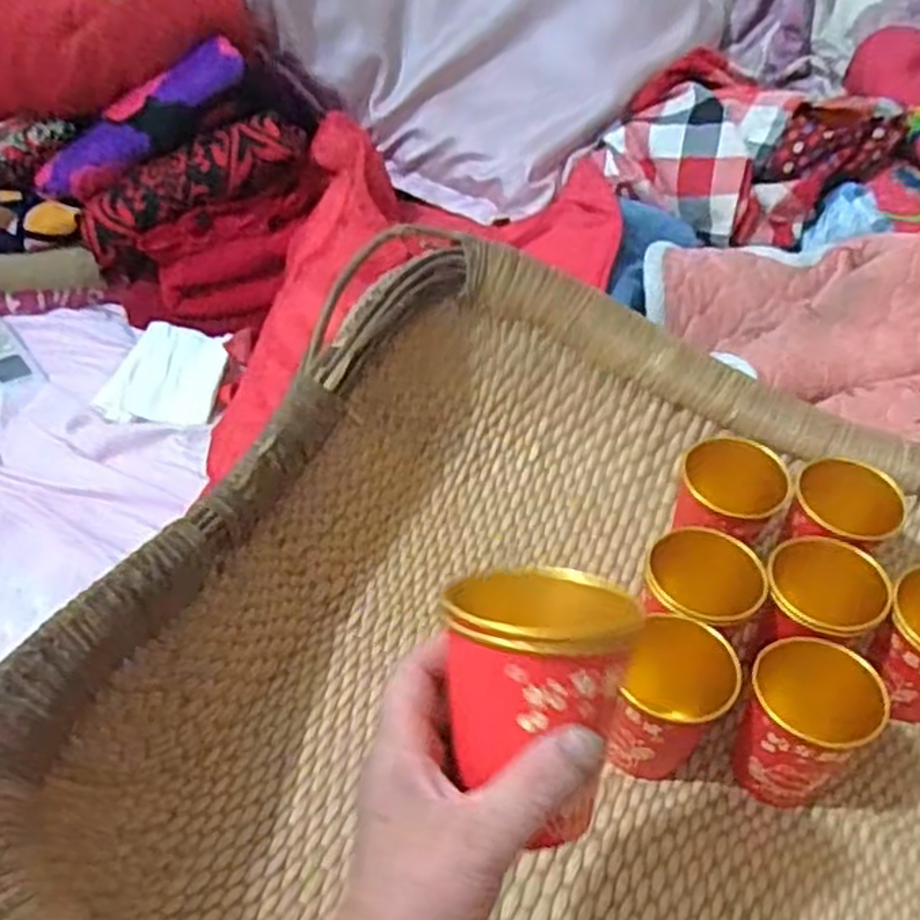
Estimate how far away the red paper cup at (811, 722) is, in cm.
49.6
